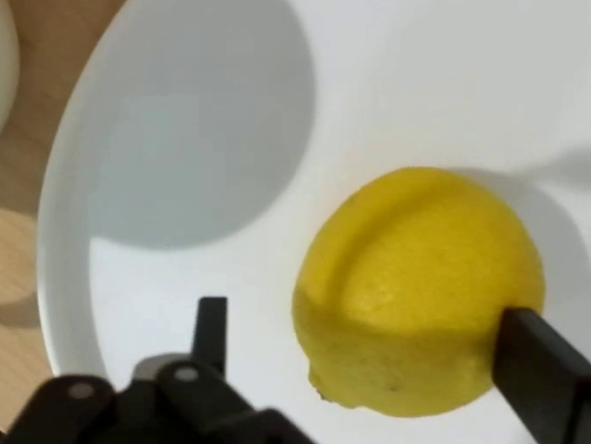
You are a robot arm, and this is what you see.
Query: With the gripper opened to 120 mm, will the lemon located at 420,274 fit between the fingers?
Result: Yes.
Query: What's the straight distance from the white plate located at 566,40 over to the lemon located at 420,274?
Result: 9.7 cm.
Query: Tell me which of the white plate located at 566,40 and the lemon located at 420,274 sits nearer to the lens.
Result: The lemon.
